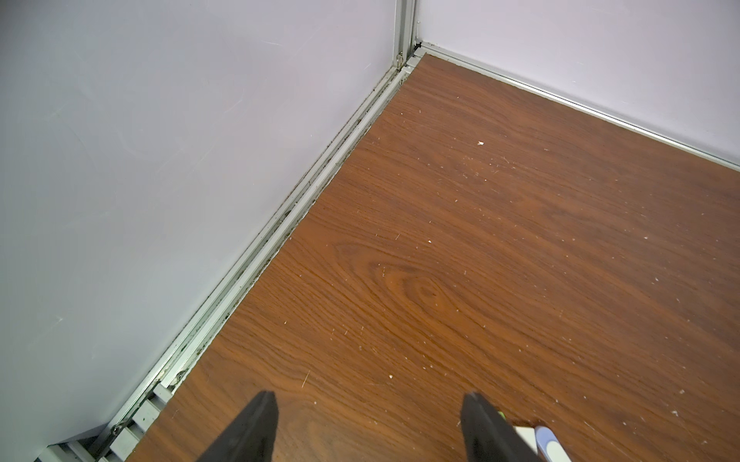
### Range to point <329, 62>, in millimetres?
343 mm

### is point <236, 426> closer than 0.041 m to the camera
no

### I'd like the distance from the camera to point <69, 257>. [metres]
0.194 m

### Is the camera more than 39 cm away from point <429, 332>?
no

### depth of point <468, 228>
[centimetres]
33.6 cm

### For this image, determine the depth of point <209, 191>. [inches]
10.7 in

